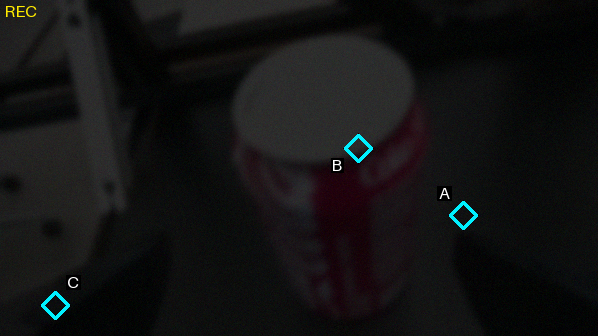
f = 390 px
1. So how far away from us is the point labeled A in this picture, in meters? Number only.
0.225
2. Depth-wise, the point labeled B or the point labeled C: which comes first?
point labeled C
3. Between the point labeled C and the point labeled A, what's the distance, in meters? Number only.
0.211
